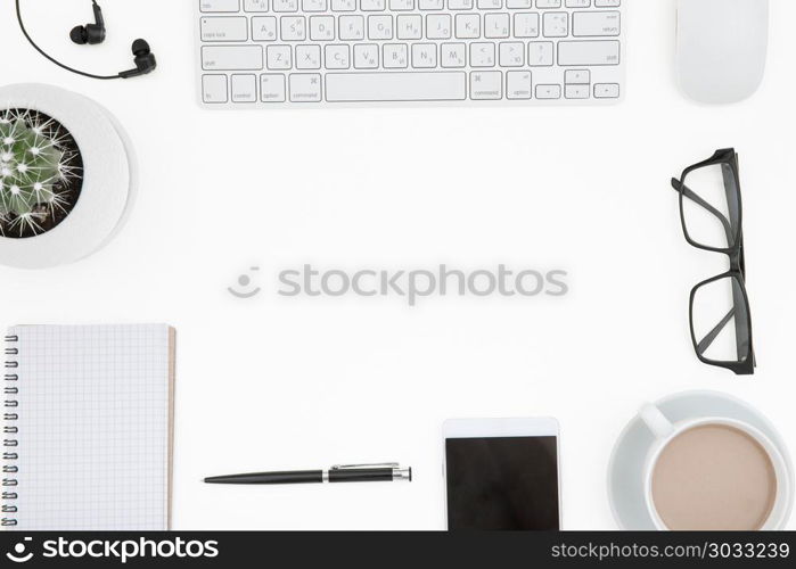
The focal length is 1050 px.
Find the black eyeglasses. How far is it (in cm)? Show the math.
Location: (727, 239)
Edge pixels: (708, 159), (729, 369)
Apparent size = sqrt((729 - 708)**2 + (369 - 159)**2) = 211 px
Real size ~ 13.8 cm
Depth = focal length * real size / apparent size = 1050 * 13.8 / 211 = 68.7 cm
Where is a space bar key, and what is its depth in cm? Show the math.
Location: (395, 87)
Edge pixels: (326, 87), (466, 85)
Apparent size = sqrt((466 - 326)**2 + (87 - 85)**2) = 140 px
Real size ~ 9.1 cm
Depth = focal length * real size / apparent size = 1050 * 9.1 / 140 = 68.2 cm
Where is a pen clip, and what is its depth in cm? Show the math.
Location: (366, 466)
Edge pixels: (331, 468), (400, 464)
Apparent size = sqrt((400 - 331)**2 + (468 - 464)**2) = 69 px
Real size ~ 4.5 cm
Depth = focal length * real size / apparent size = 1050 * 4.5 / 69 = 68.5 cm
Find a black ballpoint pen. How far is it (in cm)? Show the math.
Location: (321, 476)
Edge pixels: (205, 480), (410, 471)
Apparent size = sqrt((410 - 205)**2 + (480 - 471)**2) = 205 px
Real size ~ 13.4 cm
Depth = focal length * real size / apparent size = 1050 * 13.4 / 205 = 68.6 cm
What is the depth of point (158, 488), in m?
0.685
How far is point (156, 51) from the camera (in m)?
0.688
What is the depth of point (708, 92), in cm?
67.5
